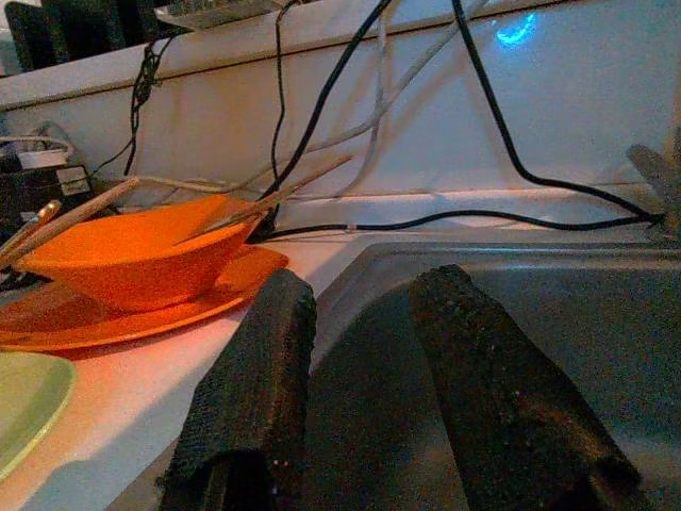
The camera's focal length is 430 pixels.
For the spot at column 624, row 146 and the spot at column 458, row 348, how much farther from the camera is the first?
By about 29.1 centimeters.
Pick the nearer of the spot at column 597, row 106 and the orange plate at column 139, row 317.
The orange plate at column 139, row 317 is closer.
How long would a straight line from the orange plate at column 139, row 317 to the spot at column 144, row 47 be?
Best guess: 35.9 centimeters.
